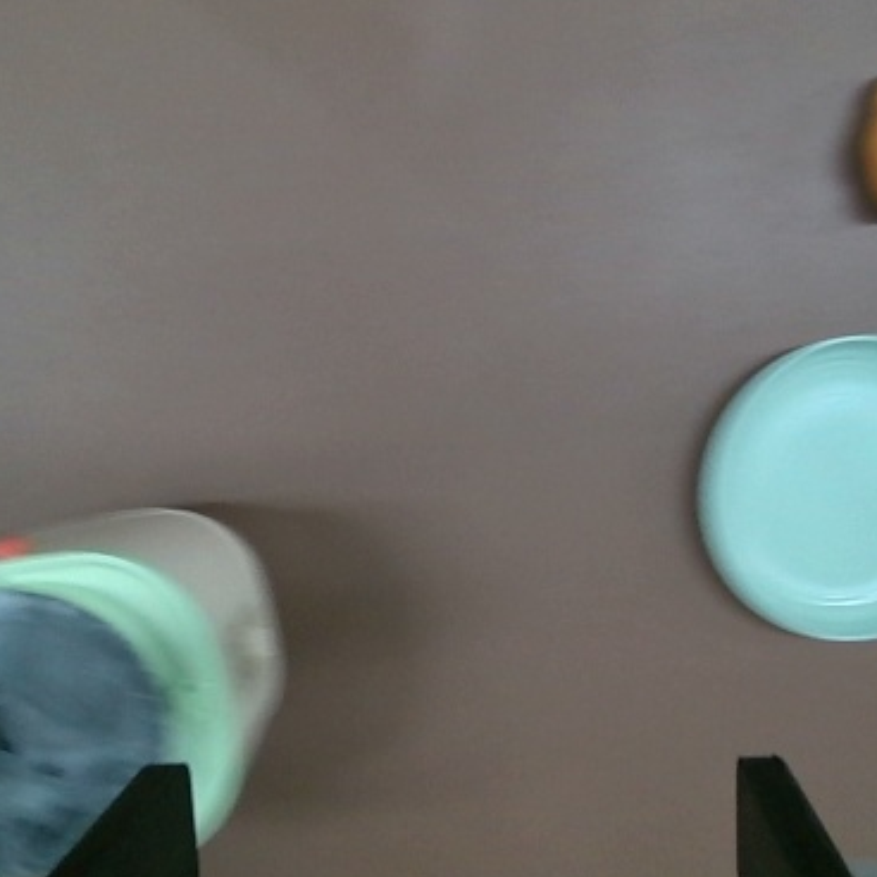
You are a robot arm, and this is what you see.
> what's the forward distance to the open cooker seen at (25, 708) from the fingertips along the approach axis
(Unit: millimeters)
212mm ahead.
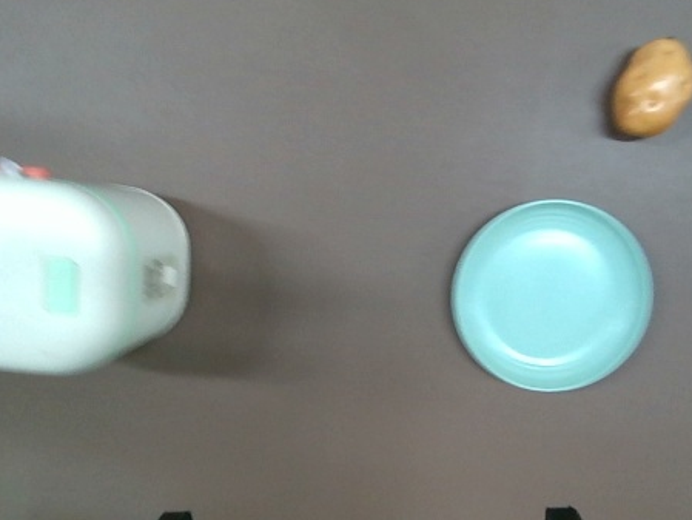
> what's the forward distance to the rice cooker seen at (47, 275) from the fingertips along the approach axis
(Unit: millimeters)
307mm ahead.
